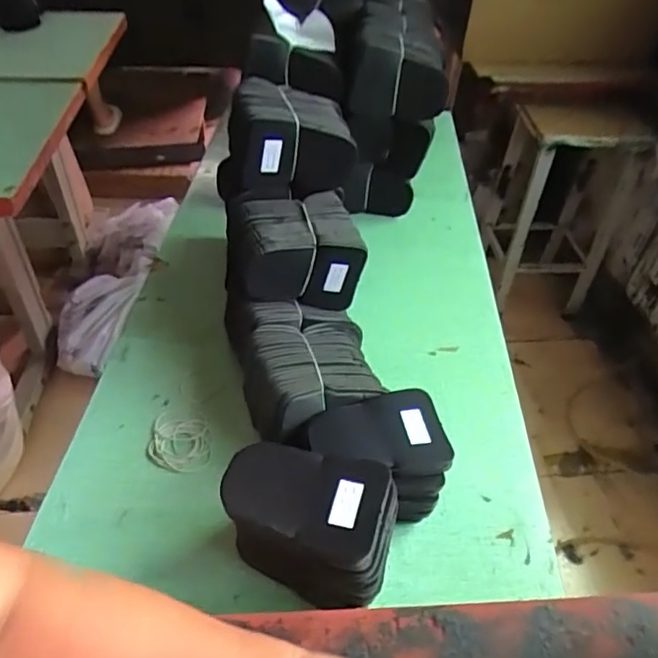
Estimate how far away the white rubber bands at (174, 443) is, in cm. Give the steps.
Edges: (146, 449), (210, 449)
True span: about 7.3 cm
Apparent span = 210 - 146 = 64 px
Focal length: about 560 px
Distance = focal length * true span / apparent span = 560 * 7.3 / 64 = 63.9 cm
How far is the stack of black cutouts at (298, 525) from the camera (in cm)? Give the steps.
Edges: (220, 497), (397, 497)
True span: about 16.1 cm
Apparent span = 397 - 220 = 177 px
Distance = focal length * true span / apparent span = 560 * 16.1 / 177 = 50.9 cm
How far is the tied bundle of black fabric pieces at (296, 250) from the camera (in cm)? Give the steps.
Edges: (227, 250), (367, 250)
True span: about 17.4 cm
Apparent span = 367 - 227 = 140 px
Distance = focal length * true span / apparent span = 560 * 17.4 / 140 = 69.6 cm
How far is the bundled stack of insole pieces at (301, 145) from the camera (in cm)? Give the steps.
Edges: (228, 145), (357, 146)
True span: about 16.3 cm
Apparent span = sqrt((357 - 228)^2 + (146 - 145)^2) = 129 px
Distance = focal length * true span / apparent span = 560 * 16.3 / 129 = 70.8 cm
